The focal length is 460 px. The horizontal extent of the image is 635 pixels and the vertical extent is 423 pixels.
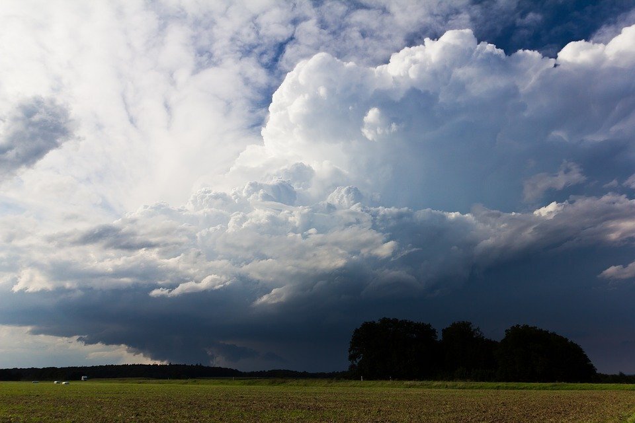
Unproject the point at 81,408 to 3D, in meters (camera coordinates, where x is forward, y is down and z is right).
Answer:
(35.16, 14.98, -17.89)

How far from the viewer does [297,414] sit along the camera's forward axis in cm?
3209

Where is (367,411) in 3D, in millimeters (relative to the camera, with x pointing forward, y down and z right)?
(33688, 14548, 3631)

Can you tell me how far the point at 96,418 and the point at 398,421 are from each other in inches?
725

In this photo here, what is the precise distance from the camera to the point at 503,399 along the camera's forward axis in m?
47.6

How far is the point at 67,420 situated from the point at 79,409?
789 centimetres

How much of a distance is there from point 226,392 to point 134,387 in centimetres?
2551

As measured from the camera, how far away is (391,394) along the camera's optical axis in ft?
186

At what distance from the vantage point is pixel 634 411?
3269 cm

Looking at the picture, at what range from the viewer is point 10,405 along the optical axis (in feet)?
127

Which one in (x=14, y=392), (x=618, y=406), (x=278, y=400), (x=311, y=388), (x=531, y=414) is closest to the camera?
(x=531, y=414)

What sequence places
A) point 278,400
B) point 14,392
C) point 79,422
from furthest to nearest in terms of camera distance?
point 14,392 > point 278,400 > point 79,422

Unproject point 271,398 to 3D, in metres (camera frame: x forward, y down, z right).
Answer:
(47.62, 19.28, -4.73)

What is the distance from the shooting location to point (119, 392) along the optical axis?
58312 mm

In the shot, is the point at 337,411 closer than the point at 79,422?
No

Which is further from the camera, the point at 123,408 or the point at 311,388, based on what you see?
the point at 311,388

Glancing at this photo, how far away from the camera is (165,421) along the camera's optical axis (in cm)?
2697

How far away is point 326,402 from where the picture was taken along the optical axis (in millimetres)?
42219

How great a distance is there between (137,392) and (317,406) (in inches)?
1222

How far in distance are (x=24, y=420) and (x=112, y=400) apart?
55.3ft

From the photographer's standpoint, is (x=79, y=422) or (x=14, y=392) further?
(x=14, y=392)

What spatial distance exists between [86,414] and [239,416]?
10.4 m

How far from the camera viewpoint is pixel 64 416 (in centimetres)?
2966
